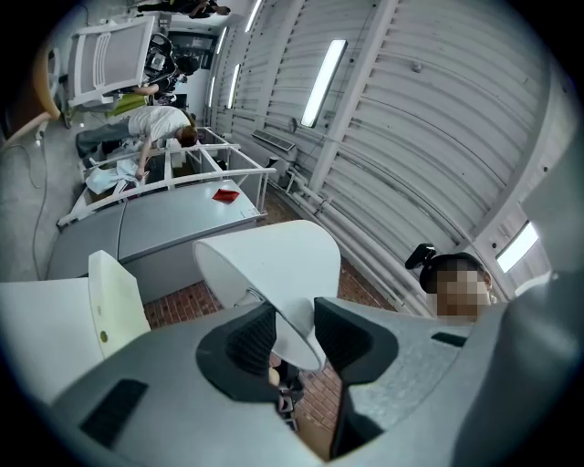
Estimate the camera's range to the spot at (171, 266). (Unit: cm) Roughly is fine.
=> 67 cm
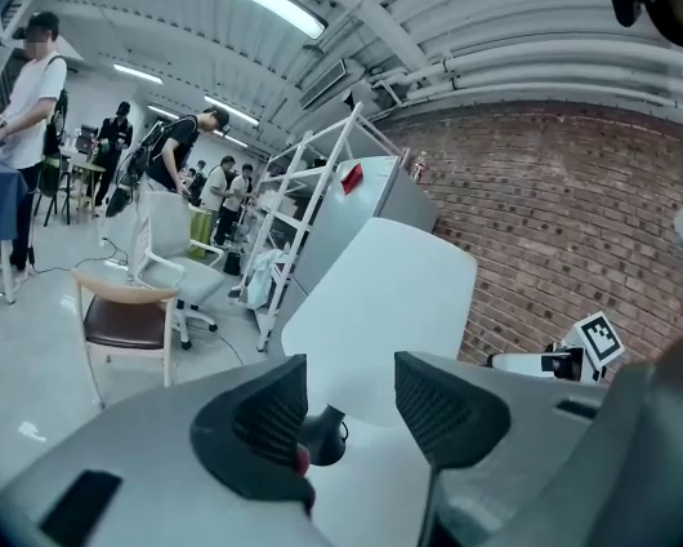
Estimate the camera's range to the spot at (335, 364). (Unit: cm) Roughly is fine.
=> 17 cm
